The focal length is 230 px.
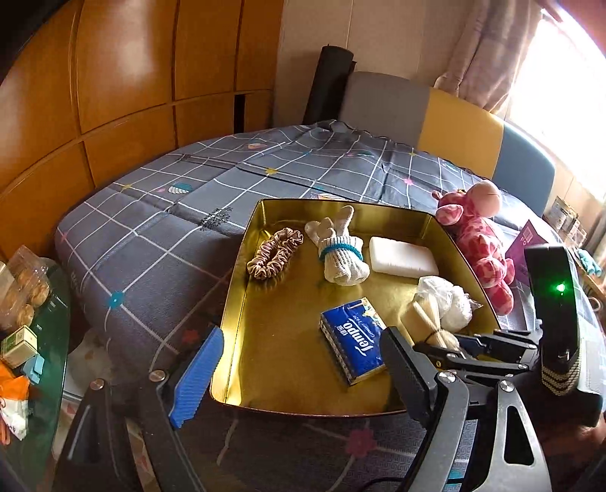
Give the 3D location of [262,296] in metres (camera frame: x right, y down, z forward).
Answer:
(-0.043, 0.037, 0.259)

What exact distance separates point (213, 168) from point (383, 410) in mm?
573

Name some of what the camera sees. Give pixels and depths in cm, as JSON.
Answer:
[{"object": "rolled sock", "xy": [341, 253], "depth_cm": 24.9}, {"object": "quilt", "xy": [151, 235], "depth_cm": 31.7}, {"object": "scrunchie", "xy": [274, 253], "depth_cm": 29.4}, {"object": "pink plush", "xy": [479, 235], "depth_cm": 26.5}]

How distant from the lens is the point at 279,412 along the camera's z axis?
0.408 ft

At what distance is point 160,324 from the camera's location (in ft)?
0.705

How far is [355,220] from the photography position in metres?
0.345

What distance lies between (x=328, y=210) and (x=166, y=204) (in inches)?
12.00

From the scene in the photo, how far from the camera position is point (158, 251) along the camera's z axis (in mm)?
294

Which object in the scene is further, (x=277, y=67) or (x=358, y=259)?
(x=277, y=67)

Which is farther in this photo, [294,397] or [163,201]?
[163,201]

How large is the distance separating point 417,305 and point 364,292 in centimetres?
8.3

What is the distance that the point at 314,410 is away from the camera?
17.2 centimetres

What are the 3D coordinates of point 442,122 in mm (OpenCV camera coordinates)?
(599, -597, 712)

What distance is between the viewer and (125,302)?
226 millimetres

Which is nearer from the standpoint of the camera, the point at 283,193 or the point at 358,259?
the point at 358,259

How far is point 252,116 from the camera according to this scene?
41.43 inches

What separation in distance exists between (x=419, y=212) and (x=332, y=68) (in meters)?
1.009

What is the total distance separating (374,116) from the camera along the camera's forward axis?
834 millimetres
